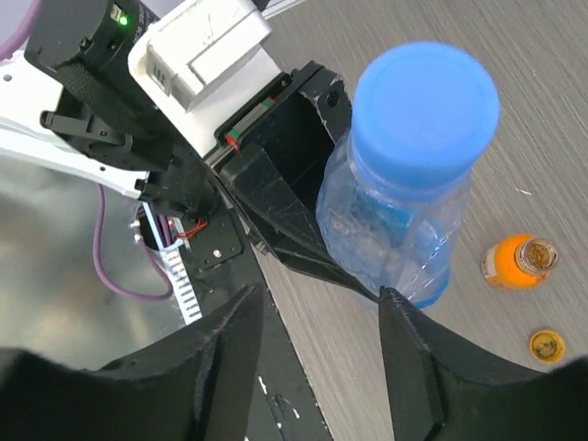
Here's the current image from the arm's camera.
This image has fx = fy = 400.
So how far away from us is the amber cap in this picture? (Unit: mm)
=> 502
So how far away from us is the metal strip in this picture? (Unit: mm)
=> 594
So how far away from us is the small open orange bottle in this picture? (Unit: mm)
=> 431
